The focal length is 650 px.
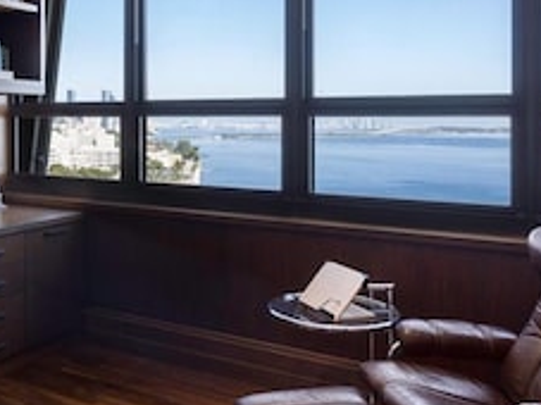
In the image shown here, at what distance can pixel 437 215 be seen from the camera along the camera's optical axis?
3311mm

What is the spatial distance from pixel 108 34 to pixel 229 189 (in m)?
1.27

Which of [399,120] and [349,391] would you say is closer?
[349,391]

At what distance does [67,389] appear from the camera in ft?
10.7

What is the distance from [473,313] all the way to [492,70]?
107 cm

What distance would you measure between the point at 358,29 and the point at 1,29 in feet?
7.48

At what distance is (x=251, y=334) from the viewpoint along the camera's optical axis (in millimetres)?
3625

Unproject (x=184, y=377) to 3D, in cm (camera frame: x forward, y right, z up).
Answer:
(356, -48, -91)

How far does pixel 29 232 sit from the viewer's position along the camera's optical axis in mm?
3446

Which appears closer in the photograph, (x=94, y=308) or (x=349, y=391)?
(x=349, y=391)

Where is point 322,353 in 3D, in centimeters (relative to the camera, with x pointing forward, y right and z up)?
(349, 21, -73)

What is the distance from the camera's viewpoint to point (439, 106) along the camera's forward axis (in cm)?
326

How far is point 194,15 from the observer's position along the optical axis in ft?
12.2

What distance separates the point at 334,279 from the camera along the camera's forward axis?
2902 mm

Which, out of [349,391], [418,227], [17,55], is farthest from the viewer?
[17,55]

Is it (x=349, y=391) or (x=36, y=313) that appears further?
(x=36, y=313)

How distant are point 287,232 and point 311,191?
10.0 inches

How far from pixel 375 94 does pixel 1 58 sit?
7.48 feet

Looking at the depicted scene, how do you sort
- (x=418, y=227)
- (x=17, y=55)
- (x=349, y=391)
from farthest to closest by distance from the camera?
1. (x=17, y=55)
2. (x=418, y=227)
3. (x=349, y=391)

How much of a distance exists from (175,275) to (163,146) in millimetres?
764

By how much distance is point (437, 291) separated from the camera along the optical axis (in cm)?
325

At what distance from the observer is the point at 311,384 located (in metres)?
3.49

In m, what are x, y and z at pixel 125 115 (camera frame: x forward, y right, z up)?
(3.93, -0.91, 0.54)
